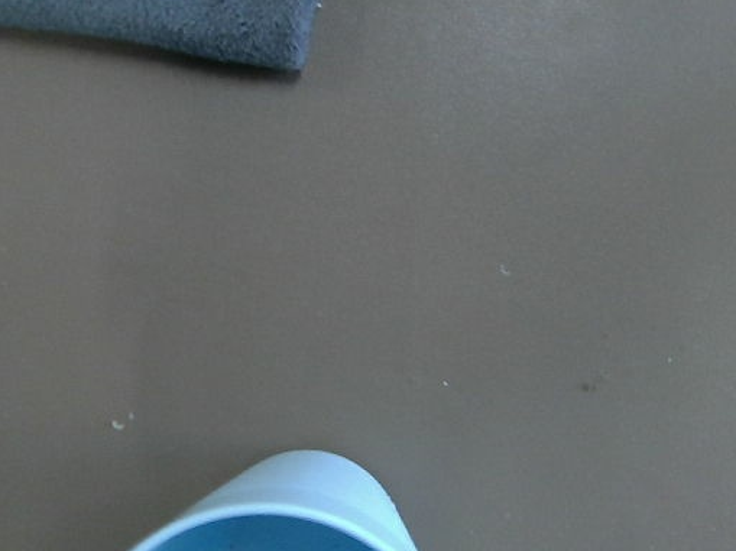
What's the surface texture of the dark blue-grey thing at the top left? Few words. fuzzy, fabric-like
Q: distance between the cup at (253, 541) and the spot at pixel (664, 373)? 0.138 m
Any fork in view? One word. No
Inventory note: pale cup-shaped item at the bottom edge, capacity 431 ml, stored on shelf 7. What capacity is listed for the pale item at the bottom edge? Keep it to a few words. 431 ml
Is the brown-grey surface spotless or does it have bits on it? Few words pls a few small bits on it
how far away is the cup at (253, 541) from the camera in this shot 0.209 m
